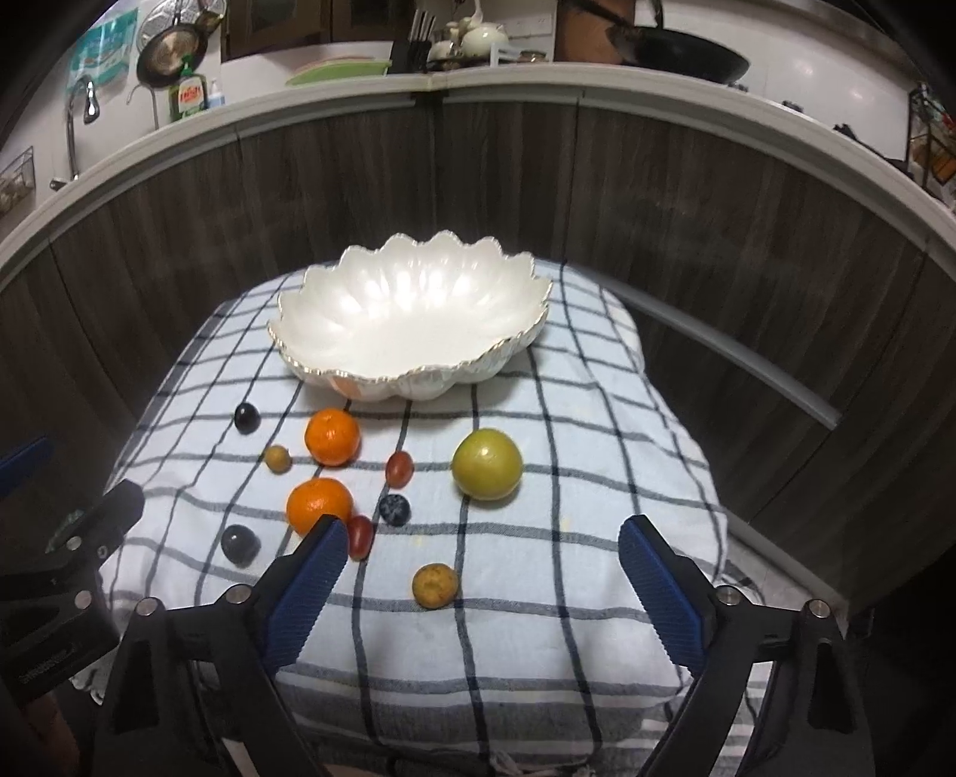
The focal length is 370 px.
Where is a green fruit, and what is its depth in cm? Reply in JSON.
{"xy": [486, 462], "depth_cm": 22.7}
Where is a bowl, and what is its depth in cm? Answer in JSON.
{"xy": [410, 319], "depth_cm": 40.7}
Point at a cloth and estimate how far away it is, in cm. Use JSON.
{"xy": [545, 664], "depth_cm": 16.7}
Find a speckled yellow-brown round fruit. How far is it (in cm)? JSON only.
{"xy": [436, 581], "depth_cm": 18.9}
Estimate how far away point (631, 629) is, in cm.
16.8
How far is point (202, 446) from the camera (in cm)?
27.4
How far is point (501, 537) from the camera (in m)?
0.230
